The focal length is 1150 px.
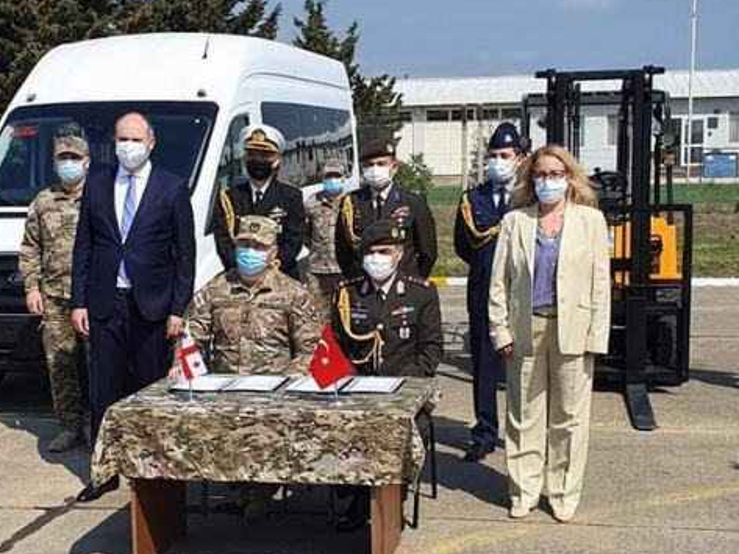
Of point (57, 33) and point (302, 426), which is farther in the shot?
point (57, 33)

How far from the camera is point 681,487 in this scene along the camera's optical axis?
20.2 feet

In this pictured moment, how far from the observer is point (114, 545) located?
539cm

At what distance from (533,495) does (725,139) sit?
114 feet

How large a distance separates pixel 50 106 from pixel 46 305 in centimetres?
206

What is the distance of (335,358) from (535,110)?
21.3 feet

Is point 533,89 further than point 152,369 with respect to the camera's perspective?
Yes

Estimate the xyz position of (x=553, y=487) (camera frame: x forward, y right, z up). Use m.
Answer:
(5.70, 0.92, -1.05)

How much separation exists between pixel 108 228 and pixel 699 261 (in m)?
12.7

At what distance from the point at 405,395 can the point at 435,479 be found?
122 cm

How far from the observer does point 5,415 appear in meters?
8.03

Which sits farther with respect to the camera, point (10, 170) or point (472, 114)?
point (472, 114)

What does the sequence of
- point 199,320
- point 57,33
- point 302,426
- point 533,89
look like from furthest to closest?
point 533,89, point 57,33, point 199,320, point 302,426

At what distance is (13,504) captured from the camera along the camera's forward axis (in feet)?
19.8

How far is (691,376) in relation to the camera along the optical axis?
9319 millimetres

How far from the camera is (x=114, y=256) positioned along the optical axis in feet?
19.9

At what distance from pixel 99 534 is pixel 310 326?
1437 millimetres

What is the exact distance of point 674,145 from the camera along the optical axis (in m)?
9.33

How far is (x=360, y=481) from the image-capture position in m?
4.59

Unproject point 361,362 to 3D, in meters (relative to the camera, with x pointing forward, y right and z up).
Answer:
(5.53, -0.04, -0.42)

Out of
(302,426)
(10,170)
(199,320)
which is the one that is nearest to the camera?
(302,426)

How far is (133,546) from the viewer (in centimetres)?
495

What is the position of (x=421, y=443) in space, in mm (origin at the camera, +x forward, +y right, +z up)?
(4644, 209, -677)
